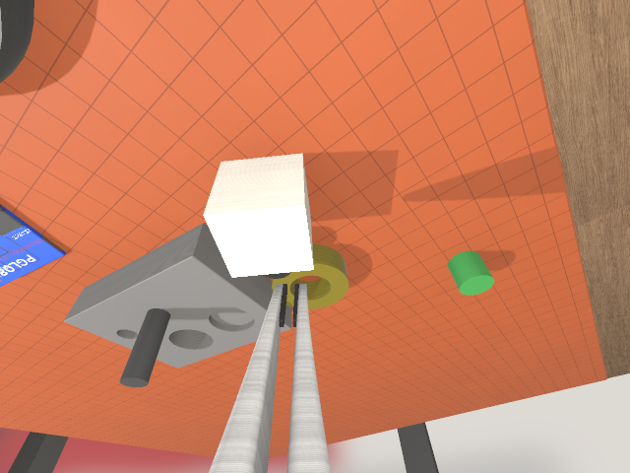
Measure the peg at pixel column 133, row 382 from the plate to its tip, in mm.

approx. 49 mm

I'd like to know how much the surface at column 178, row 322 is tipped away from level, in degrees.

approx. 0 degrees

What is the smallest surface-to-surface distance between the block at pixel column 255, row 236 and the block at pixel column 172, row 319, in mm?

approx. 22 mm

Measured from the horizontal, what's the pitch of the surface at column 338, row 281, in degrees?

approx. 0 degrees

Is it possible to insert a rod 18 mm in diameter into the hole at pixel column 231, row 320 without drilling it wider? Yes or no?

yes

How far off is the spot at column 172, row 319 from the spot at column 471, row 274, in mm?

approx. 230 mm

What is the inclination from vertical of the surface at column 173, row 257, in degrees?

approx. 0 degrees

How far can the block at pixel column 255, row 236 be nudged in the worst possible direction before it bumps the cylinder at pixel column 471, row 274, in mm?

approx. 125 mm

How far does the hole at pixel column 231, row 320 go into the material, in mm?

approx. 6 mm

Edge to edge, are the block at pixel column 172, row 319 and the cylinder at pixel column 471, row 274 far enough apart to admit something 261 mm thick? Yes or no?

no

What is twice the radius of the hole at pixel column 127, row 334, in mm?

approx. 16 mm

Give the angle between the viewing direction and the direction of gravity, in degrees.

approx. 44 degrees

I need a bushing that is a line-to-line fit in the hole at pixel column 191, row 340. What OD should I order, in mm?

approx. 36 mm

